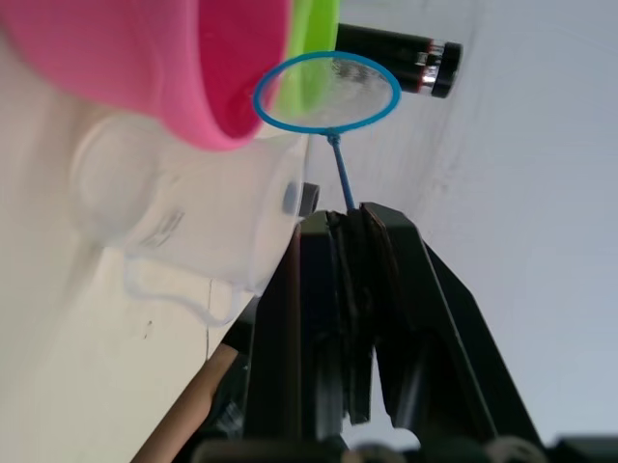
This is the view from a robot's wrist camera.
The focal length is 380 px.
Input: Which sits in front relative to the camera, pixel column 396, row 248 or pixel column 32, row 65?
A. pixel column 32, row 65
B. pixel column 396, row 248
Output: B
